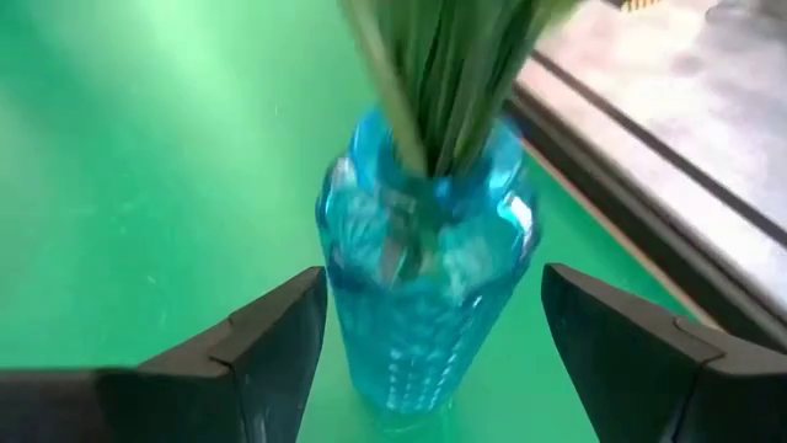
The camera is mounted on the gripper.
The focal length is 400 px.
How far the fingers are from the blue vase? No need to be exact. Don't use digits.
three centimetres
